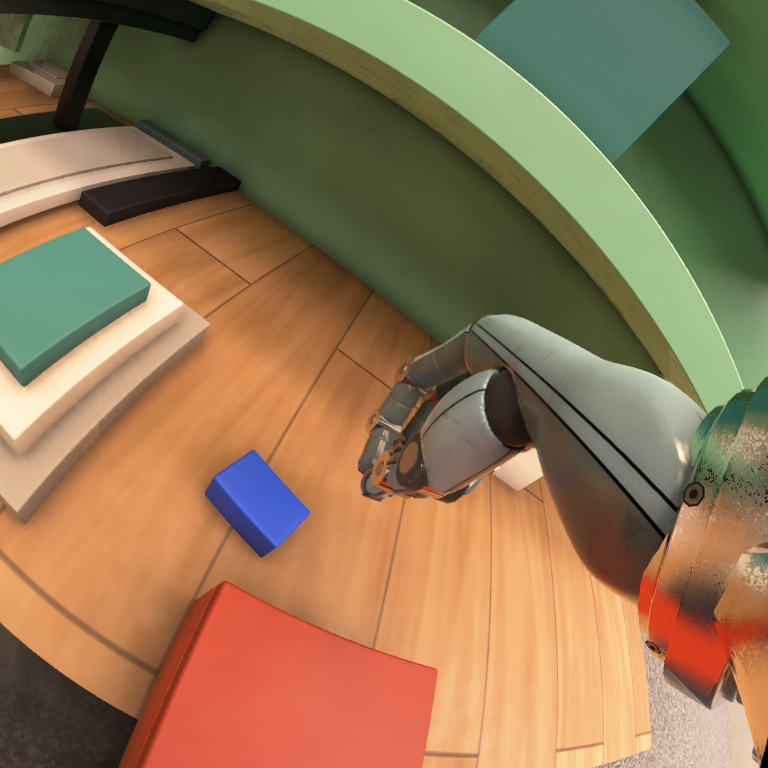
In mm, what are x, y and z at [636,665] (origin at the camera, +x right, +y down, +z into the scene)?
(434, 484, 383)

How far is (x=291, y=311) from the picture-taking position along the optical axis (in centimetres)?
42.0

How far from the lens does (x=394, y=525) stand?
0.31 metres

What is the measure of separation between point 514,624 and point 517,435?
1.097 ft

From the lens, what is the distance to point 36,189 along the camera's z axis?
8.62 inches

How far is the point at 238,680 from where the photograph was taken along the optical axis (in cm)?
10.4

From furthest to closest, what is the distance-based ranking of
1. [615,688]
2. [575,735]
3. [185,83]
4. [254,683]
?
[185,83] → [615,688] → [575,735] → [254,683]

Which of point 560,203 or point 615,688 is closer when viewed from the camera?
point 560,203

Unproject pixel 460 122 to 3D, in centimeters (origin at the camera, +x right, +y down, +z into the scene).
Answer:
(5.4, -18.3, 20.6)

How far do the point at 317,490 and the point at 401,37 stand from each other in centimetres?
33.9

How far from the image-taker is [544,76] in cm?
19.1

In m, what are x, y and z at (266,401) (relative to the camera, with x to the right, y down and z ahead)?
(-0.104, 0.016, 0.312)

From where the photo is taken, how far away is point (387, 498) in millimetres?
329

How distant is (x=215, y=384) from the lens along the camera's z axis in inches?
11.27

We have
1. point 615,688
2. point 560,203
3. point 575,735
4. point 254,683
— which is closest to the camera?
point 254,683

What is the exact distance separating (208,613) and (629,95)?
428mm

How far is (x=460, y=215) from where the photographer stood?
1.672ft

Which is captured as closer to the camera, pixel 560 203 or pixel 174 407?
pixel 560 203

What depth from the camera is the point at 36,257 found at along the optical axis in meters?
0.16

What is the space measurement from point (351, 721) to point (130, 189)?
0.54 meters

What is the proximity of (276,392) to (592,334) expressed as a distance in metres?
0.54

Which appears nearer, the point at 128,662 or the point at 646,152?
the point at 128,662

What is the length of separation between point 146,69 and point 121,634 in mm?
855
